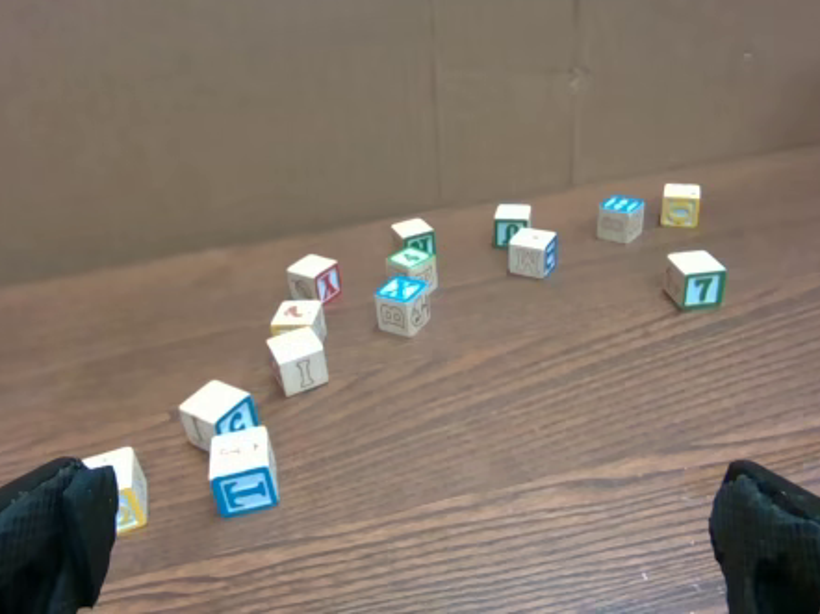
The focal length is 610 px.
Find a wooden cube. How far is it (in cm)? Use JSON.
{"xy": [216, 410], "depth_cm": 34.0}
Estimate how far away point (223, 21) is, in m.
0.540
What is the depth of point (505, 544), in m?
0.281
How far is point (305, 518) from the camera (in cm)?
30.6
